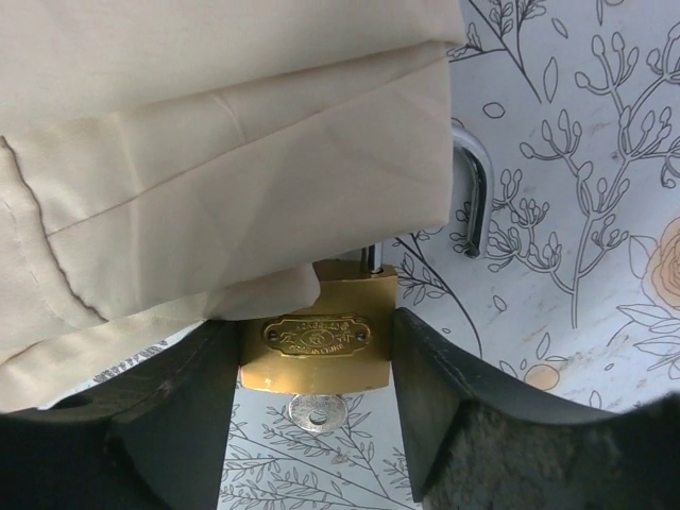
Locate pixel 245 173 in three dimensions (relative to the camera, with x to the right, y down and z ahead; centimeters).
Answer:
(-1.9, -1.6, 9.2)

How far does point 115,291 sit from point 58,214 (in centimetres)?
2.0

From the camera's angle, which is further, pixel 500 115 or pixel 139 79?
pixel 500 115

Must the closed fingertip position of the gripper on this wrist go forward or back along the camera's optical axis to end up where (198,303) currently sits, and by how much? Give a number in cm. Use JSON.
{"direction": "back", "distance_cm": 3.3}

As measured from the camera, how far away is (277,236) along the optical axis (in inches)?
3.84

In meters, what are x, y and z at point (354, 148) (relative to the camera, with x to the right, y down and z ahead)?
(0.003, -0.021, 0.092)

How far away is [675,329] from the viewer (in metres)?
0.162

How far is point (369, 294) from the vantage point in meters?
0.136

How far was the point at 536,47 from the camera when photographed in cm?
12.8

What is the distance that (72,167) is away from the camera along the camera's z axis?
0.091 meters

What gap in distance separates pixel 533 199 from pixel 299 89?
0.289ft

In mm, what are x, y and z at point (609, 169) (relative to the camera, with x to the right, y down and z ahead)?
(80, -26, 141)

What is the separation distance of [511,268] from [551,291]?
17 millimetres

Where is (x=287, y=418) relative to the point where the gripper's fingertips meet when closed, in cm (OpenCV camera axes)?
(-1.1, 4.0, 1.7)

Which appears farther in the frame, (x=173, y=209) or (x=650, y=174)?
(x=650, y=174)

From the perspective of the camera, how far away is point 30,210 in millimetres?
94

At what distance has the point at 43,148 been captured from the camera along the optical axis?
0.089 meters

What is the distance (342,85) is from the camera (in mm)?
88

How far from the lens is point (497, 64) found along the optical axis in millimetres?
129

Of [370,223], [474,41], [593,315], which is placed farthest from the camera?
[593,315]

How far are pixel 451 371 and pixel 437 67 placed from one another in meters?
0.061

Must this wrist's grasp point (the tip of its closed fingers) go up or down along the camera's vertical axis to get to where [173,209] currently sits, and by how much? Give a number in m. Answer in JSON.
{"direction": "up", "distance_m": 0.029}

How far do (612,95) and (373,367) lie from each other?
10.5 cm

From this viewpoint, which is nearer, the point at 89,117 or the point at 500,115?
the point at 89,117

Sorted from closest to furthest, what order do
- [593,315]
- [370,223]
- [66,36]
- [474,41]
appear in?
[66,36]
[370,223]
[474,41]
[593,315]

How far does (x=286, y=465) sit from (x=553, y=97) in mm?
155

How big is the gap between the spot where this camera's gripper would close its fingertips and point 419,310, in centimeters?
3.5
